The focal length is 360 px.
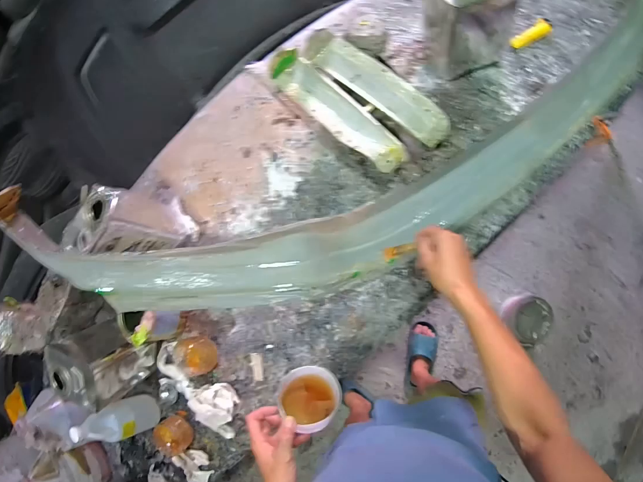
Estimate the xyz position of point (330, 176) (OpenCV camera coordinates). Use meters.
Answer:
(0.016, -0.130, 0.717)

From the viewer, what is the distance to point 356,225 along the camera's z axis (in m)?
0.57

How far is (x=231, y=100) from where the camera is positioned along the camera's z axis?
0.80 meters

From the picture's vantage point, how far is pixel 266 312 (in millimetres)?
697

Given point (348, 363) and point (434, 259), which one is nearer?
point (434, 259)

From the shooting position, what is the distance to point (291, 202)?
2.387ft

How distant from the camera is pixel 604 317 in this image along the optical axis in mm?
1159

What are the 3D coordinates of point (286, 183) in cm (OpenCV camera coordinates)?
(-7.5, -12.0, 73.8)

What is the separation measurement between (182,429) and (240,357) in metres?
0.23

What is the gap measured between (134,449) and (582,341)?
1677mm

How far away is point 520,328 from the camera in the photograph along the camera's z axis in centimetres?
105.8

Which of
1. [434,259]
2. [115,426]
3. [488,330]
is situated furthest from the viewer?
[115,426]

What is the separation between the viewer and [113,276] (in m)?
0.51

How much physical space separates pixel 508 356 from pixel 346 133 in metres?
0.45

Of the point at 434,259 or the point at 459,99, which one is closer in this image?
the point at 434,259

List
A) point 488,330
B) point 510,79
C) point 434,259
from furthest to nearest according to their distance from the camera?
point 510,79
point 434,259
point 488,330

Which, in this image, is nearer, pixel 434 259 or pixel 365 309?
pixel 434 259

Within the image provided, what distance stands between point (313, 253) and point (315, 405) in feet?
0.79

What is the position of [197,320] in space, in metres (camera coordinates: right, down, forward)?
(-0.281, 0.169, 0.749)

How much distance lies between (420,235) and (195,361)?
20.09 inches

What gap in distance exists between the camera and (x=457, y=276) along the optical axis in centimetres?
44.5

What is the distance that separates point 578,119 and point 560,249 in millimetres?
902

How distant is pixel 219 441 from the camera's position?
682 millimetres
